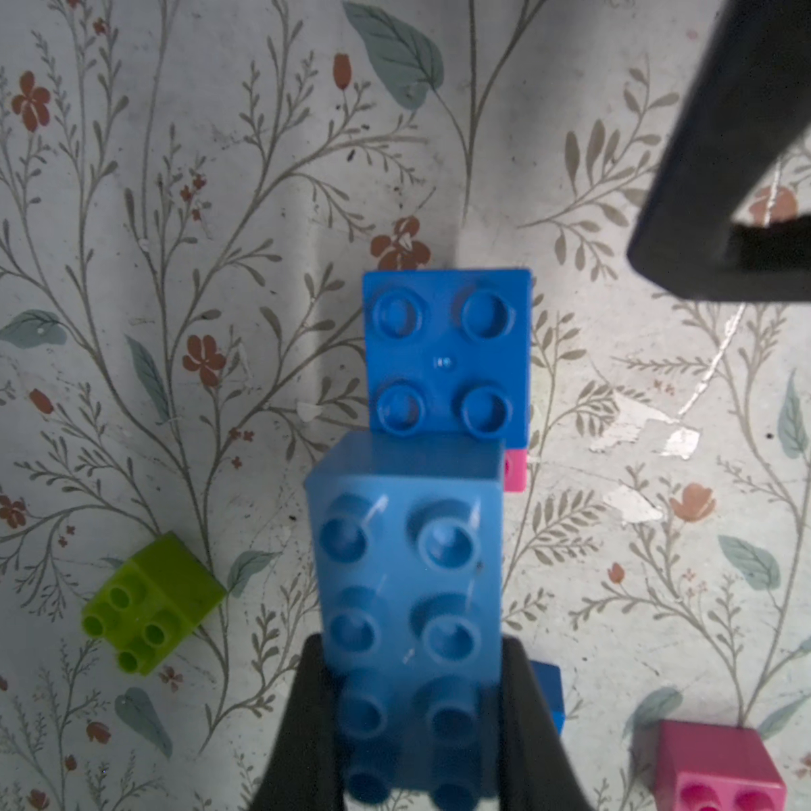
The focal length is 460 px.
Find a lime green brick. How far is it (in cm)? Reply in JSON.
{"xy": [149, 606], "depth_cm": 15.5}
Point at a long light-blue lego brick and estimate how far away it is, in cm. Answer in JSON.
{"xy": [406, 497], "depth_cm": 6.8}
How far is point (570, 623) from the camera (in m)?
0.157
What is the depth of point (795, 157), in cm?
12.1
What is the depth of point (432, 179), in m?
0.134
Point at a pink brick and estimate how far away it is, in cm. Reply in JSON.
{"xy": [717, 772], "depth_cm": 14.1}
